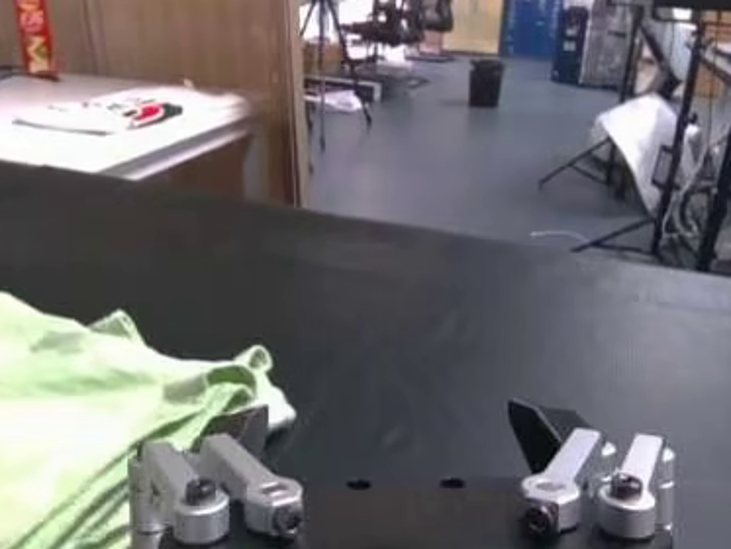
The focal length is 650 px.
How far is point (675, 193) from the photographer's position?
212.8cm

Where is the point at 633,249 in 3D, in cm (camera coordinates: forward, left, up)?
(247.5, -102.9, 9.4)

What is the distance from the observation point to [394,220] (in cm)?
287.0

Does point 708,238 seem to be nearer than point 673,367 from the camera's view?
No

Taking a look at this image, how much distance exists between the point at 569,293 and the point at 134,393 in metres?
0.341

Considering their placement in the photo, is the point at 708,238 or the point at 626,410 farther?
the point at 708,238

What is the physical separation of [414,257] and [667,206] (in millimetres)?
1853

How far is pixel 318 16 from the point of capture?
543.3cm

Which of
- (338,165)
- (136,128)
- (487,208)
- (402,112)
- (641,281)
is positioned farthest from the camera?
(402,112)

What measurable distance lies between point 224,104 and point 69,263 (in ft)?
2.151

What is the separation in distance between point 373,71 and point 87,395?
5.732 meters

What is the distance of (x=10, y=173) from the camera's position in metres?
0.777

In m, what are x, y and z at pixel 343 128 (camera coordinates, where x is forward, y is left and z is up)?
(4.335, 0.146, 0.983)

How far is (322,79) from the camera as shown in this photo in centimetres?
532.6

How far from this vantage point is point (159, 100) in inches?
42.76

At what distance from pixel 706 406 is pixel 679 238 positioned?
6.827 feet

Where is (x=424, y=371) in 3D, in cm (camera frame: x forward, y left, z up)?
(42.4, -3.8, -6.3)

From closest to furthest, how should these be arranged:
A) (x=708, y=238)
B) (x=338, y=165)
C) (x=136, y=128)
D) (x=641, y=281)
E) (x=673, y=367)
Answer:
1. (x=673, y=367)
2. (x=641, y=281)
3. (x=136, y=128)
4. (x=708, y=238)
5. (x=338, y=165)

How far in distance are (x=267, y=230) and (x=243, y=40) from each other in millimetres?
965

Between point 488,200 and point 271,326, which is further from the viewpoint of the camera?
point 488,200

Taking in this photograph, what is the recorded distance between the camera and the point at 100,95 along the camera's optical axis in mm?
1210

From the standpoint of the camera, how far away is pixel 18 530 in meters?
0.264

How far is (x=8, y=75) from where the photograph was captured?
137.9 centimetres
